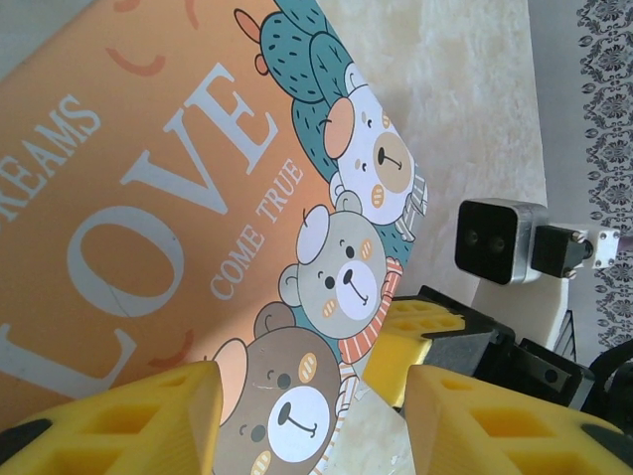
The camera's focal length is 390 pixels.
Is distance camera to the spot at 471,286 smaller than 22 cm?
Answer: No
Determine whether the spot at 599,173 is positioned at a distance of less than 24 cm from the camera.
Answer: No
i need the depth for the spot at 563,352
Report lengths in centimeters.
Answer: About 61.4 cm
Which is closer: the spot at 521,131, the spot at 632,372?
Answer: The spot at 632,372
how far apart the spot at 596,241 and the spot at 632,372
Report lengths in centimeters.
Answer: About 7.4 cm
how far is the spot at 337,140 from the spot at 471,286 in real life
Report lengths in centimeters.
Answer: About 29.4 cm
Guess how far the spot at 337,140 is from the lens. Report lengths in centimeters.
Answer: About 12.9 cm
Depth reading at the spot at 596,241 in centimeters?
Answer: About 18.9 cm
